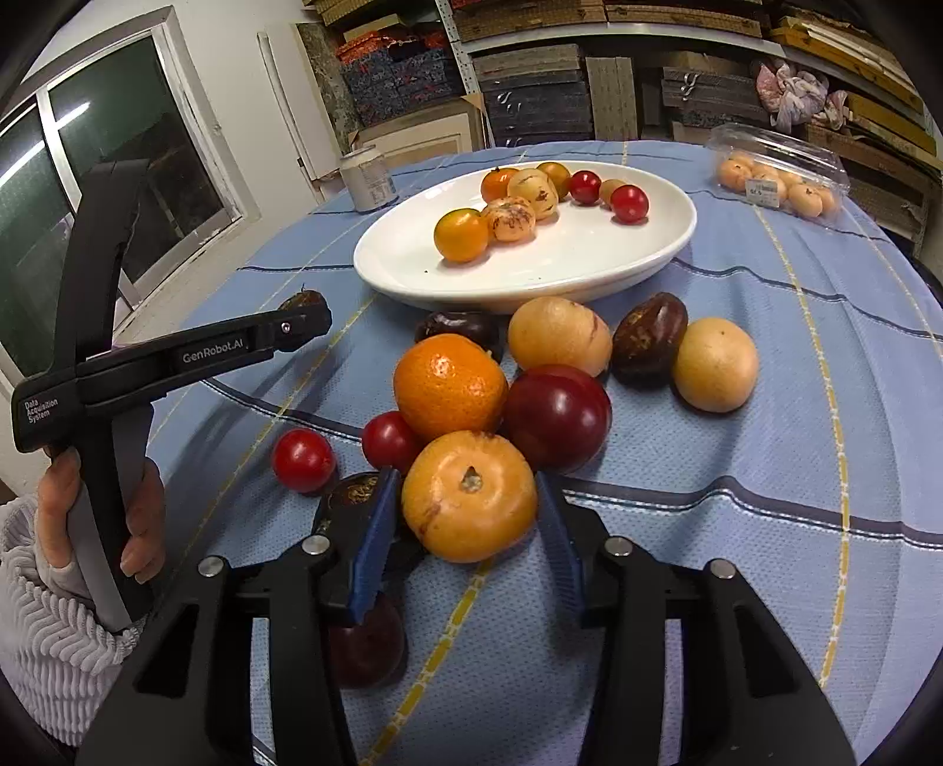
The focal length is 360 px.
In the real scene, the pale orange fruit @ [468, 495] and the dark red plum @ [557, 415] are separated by 3.9 centimetres, point to point.
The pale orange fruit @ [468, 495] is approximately 4.3 centimetres in width.
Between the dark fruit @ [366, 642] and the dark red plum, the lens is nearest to the dark fruit.
